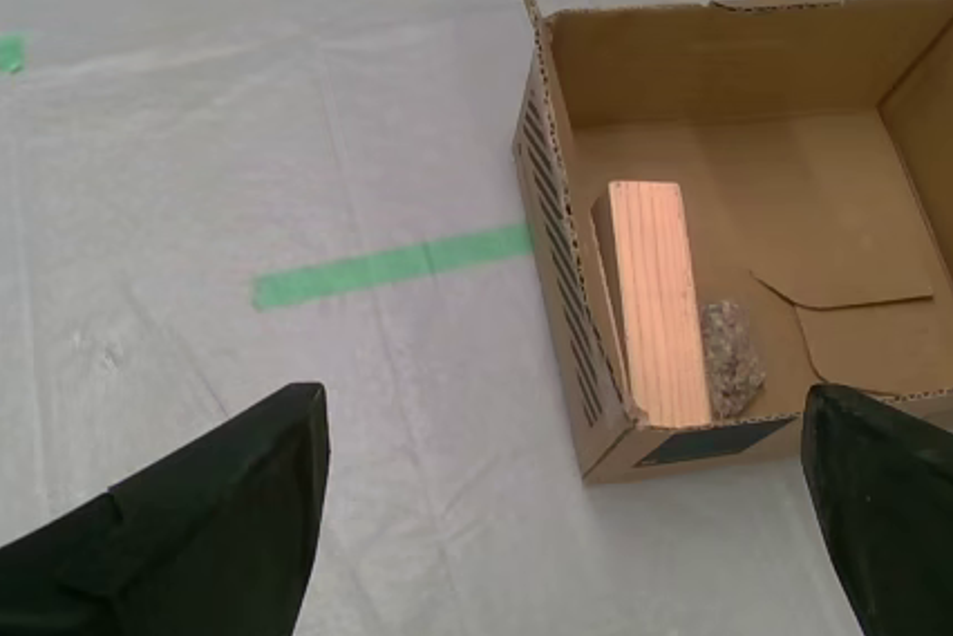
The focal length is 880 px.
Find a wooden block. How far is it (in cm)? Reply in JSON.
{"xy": [638, 218], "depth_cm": 41.3}
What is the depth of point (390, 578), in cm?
40.3
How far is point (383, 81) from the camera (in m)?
0.516
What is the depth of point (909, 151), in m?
0.514
